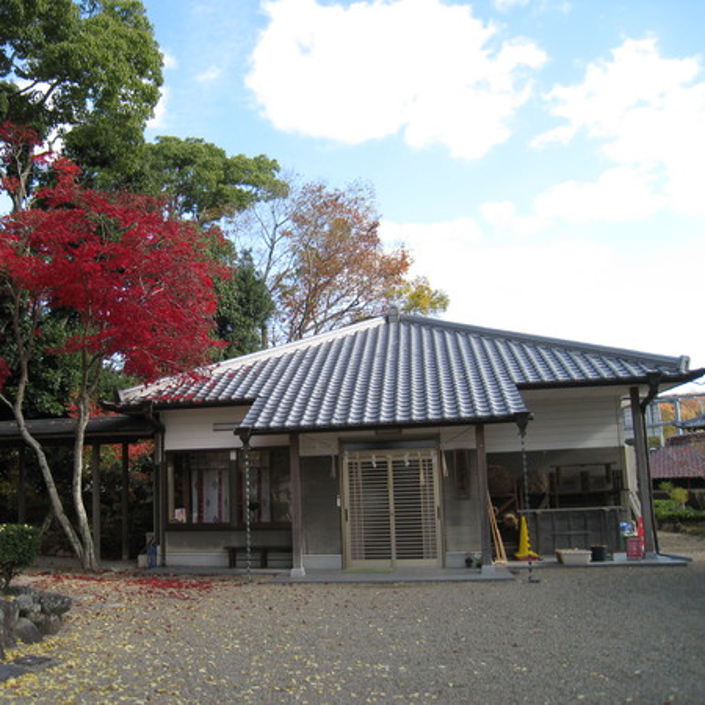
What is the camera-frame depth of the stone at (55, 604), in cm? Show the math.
Opposite edges: (39, 599), (73, 604)
Physical size across the view ≈ 37.0 cm
Apparent size = √((73 - 39)² + (604 - 599)²) = 34 px
Focal length ≈ 810 px
Depth = focal length × physical size / apparent size = 810 × 37.0 / 34 = 881.5 cm
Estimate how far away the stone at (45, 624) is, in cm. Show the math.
Opposite edges: (31, 621), (63, 622)
Physical size across the view ≈ 33.1 cm
Apparent size = √((63 - 31)² + (622 - 621)²) = 32 px
Depth = focal length × physical size / apparent size = 810 × 33.1 / 32 = 837.8 cm
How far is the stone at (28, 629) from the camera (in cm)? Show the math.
Opposite edges: (16, 634), (44, 634)
Physical size across the view ≈ 28.0 cm
Apparent size = 44 - 16 = 28 px
Depth = focal length × physical size / apparent size = 810 × 28.0 / 28 = 810.0 cm
